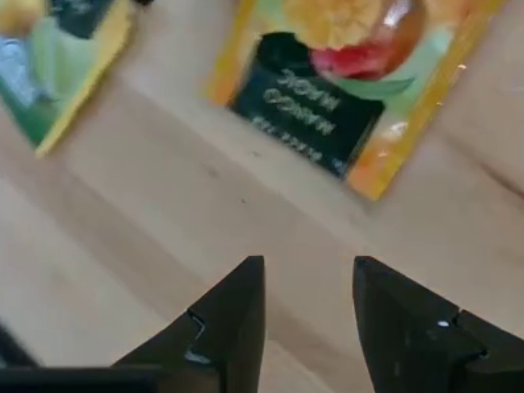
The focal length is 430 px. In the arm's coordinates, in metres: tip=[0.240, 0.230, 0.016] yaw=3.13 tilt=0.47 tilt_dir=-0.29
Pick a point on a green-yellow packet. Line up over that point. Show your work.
Green-yellow packet: pixel (48, 50)
Spot straight below the gripper: (346, 252)
Gap right in the picture ≈ -0.116 m
Gap up in the picture ≈ 0.063 m
Picture right, in the arm's axes = (cos(yaw), sin(yaw)) = (cos(3.13), sin(3.13)) = (-1.000, 0.012)
Picture up, in the arm's axes = (-sin(yaw), cos(yaw)) = (-0.012, -1.000)
Move = gap right × picture right + gap up × picture up = -0.116 × (-1.000, 0.012) + 0.063 × (-0.012, -1.000) = (0.115, -0.064) m
New position = tip + move = (0.240, 0.230) + (0.115, -0.064) = (0.355, 0.166) m
Length of the move = √(0.115² + (-0.064)²) = 0.132 m
Already lined up (within 0.02 m)? 0.132 ≥ 0.02, so no
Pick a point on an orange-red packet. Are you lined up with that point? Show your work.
Orange-red packet: pixel (364, 62)
Spot straight below the gripper: (346, 252)
Gap right in the picture ≈ 0.002 m
Gap up in the picture ≈ 0.054 m
Picture right, in the arm's axes = (cos(yaw), sin(yaw)) = (cos(3.13), sin(3.13)) = (-1.000, 0.012)
Picture up, in the arm's axes = (-sin(yaw), cos(yaw)) = (-0.012, -1.000)
Move = gap right × picture right + gap up × picture up = 0.002 × (-1.000, 0.012) + 0.054 × (-0.012, -1.000) = (-0.003, -0.054) m
New position = tip + move = (0.240, 0.230) + (-0.003, -0.054) = (0.237, 0.176) m
Length of the move = √((-0.003)² + (-0.054)²) = 0.054 m
Lined up (within 0.02 m)? 0.054 ≥ 0.02, so no
